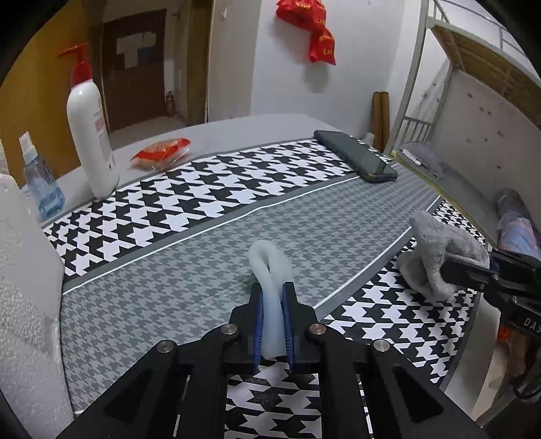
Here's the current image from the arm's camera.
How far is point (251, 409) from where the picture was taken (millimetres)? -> 87 millimetres
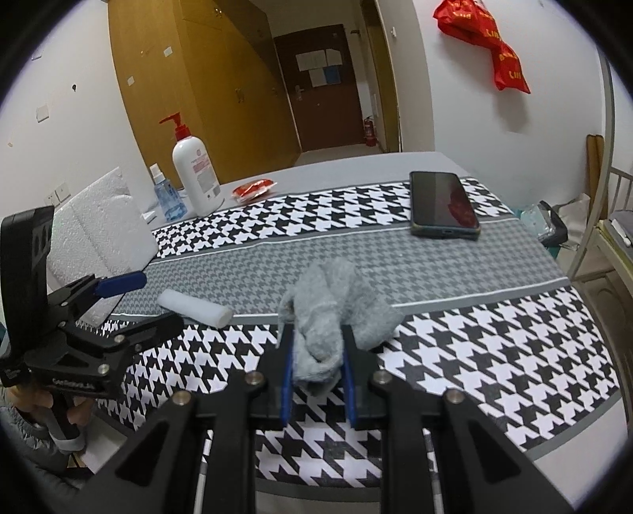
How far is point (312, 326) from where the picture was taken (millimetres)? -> 116 millimetres
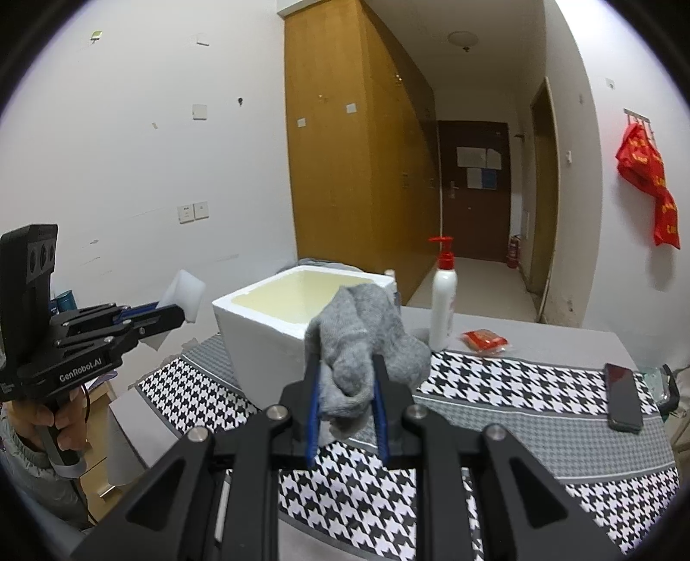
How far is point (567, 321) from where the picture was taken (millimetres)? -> 1179 millimetres
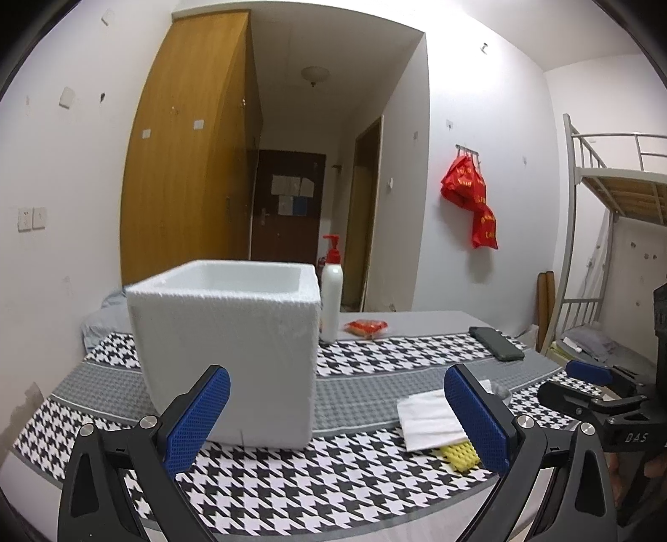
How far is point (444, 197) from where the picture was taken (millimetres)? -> 1431 millimetres
